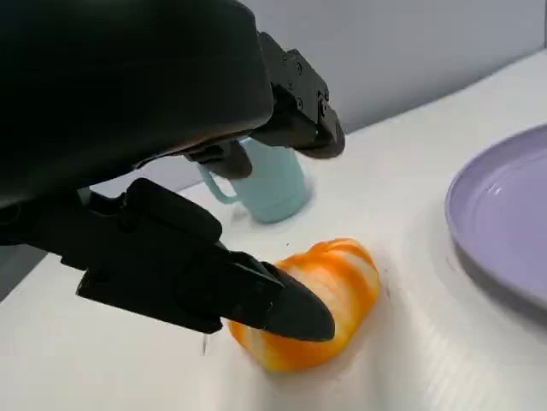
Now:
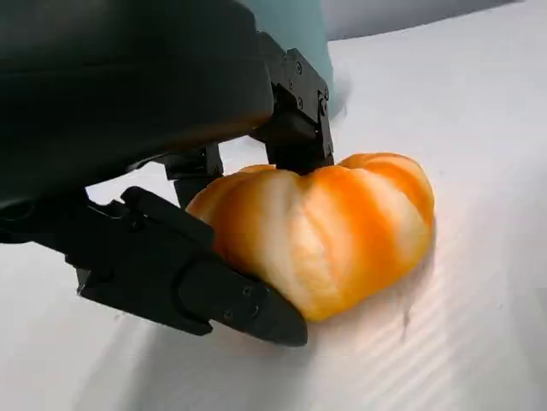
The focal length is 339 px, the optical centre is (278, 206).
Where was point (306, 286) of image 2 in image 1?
[333, 274]
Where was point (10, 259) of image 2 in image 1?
[76, 352]
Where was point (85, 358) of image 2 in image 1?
[185, 384]
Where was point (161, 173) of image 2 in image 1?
hidden
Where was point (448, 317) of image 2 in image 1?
[409, 284]
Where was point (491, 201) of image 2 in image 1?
[416, 223]
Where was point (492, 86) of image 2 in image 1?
[401, 162]
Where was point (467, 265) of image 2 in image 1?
[412, 257]
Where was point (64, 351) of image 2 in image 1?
[165, 387]
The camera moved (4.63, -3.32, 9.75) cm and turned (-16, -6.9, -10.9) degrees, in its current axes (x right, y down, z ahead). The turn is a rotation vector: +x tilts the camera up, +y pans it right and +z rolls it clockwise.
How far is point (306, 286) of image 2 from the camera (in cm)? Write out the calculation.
In image 1: (333, 274)
Lens distortion: small
With the camera's turn undone = (333, 274) rotated by (16, 6.9, 10.9) degrees = (369, 192)
Parallax in y = 192 - 286 = -94 px
Pixels from centre = 192 - 206 = -14 px
Depth = (focal length * move down - pixels from centre * move ahead) / parallax = (339 * (-3.32) - (-14) * 9.75) / (-94) = (-1125.48 - (-136.5)) / (-94) = -988.98 / (-94) = 10.5 cm
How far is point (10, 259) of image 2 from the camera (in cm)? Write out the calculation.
In image 1: (76, 352)
Lens distortion: small
With the camera's turn undone = (76, 352) rotated by (16, 6.9, 10.9) degrees = (125, 213)
Parallax in x = 125 - 10 = 115 px
Pixels from centre = 125 - 278 = -153 px
Depth = (focal length * move right - pixels from centre * move ahead) / parallax = (339 * 4.63 - (-153) * 9.75) / 115 = (1569.57 - (-1491.75)) / 115 = 3061.32 / 115 = 26.6 cm
